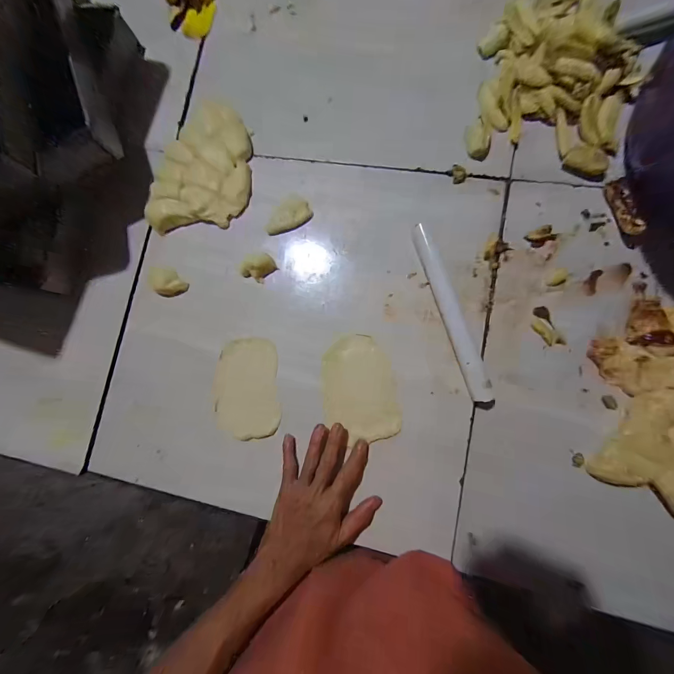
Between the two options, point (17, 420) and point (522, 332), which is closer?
point (522, 332)

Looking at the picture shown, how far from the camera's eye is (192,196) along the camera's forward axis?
1.436 feet

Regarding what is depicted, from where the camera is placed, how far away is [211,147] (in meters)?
0.440

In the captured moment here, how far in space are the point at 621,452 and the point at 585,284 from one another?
201 mm

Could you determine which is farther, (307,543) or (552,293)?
(552,293)

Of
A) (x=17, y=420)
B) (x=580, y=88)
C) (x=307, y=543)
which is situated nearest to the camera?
(x=307, y=543)

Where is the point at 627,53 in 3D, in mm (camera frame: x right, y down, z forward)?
(349, -340, 356)

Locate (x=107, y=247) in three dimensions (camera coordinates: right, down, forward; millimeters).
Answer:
(-379, -148, 491)

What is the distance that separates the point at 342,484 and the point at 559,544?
0.245m

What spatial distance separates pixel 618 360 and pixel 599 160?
0.248m

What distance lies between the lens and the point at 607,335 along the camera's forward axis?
360 millimetres

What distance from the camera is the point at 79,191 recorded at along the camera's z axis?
1.384 feet

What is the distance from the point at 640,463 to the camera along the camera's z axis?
1.082 ft

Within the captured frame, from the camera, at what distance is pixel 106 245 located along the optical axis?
48.6 cm

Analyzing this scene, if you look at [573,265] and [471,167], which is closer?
[573,265]

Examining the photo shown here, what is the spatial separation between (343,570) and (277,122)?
2.071ft

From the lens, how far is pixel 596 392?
35.5cm

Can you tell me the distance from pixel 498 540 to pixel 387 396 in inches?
8.07

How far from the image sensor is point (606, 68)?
1.169 feet

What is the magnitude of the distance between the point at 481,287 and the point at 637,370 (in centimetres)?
19.5

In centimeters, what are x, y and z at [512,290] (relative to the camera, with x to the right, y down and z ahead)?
(22.5, -5.9, 37.9)

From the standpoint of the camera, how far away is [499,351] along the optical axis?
377mm

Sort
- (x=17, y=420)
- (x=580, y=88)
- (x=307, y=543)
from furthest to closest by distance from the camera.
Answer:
1. (x=17, y=420)
2. (x=580, y=88)
3. (x=307, y=543)
